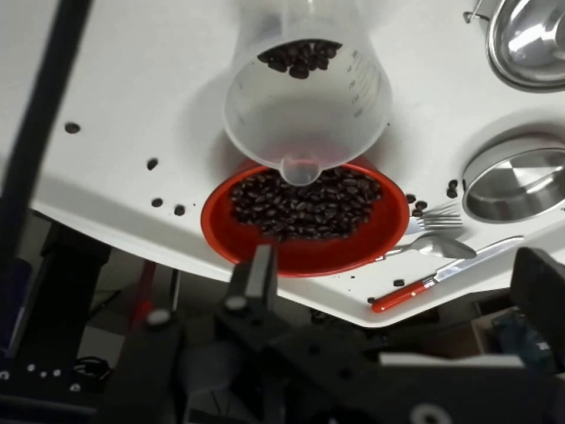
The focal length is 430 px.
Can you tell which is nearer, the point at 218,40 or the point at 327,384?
the point at 327,384

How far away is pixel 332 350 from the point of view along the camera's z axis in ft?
0.299

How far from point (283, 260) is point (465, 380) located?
32.4 cm

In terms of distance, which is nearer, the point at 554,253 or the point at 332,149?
the point at 332,149

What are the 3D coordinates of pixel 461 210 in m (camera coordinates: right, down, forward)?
(0.184, -0.002, 0.433)

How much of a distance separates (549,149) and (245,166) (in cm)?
24.0

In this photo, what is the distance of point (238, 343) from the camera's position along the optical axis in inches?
4.25

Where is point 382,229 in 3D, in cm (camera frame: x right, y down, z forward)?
(8.8, 1.5, 37.3)

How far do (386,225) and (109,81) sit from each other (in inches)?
9.34

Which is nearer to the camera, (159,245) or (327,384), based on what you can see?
(327,384)

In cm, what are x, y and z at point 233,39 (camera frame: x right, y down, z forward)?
(-3.0, -10.8, 27.2)

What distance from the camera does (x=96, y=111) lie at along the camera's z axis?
0.314m

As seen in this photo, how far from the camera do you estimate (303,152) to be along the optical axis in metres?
0.253

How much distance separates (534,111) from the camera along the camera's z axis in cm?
32.1

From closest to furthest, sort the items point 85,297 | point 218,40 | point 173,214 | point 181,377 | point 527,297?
point 181,377, point 527,297, point 218,40, point 173,214, point 85,297

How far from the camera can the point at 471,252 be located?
475 millimetres

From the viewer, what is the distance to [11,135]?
329mm

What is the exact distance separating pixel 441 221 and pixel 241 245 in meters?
0.212

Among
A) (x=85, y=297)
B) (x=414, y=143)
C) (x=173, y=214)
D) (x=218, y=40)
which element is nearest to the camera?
(x=218, y=40)

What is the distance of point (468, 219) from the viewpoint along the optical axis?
0.448 metres

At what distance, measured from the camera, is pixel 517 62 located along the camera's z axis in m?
0.241

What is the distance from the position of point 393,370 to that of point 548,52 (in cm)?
23.1

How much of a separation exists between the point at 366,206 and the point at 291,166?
0.149 metres
